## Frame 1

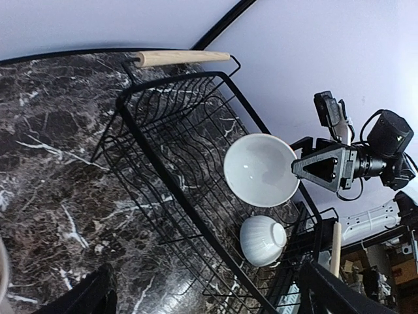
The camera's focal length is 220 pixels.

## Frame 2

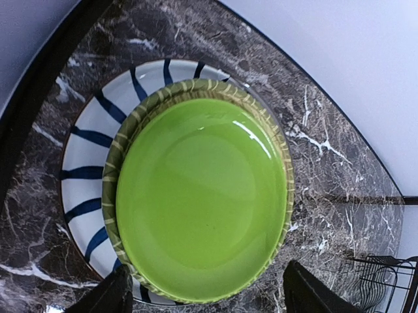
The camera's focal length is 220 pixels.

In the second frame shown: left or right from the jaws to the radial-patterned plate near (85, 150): Left
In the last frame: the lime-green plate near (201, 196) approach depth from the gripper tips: 7.0 cm
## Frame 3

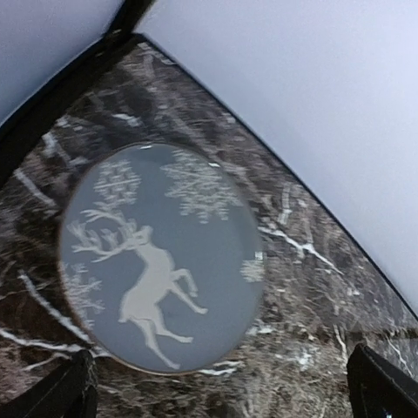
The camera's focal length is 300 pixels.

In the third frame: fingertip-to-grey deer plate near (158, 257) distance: 17.6 cm
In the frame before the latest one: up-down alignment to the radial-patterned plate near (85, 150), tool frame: Up by 3.7 cm
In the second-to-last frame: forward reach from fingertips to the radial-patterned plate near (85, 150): 6.1 cm
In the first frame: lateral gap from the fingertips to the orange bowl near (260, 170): Right by 8.2 cm
